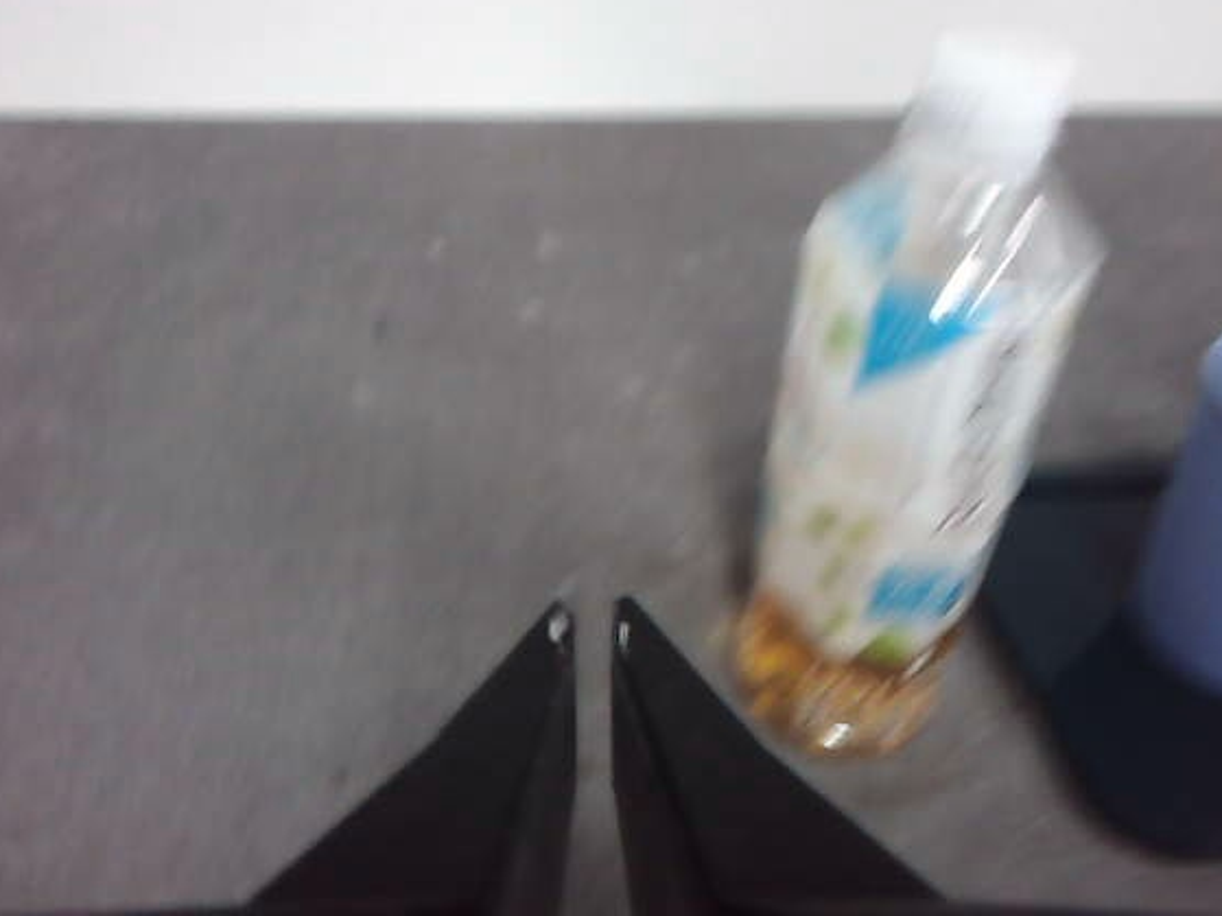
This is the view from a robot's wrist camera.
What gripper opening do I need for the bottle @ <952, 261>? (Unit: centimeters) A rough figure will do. 6 centimeters
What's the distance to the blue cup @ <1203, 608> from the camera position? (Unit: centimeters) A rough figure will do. 32 centimeters
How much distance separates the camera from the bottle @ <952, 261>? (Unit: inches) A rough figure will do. 8 inches
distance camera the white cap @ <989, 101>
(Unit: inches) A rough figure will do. 8 inches
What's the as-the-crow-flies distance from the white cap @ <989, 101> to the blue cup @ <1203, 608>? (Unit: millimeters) 211 millimeters
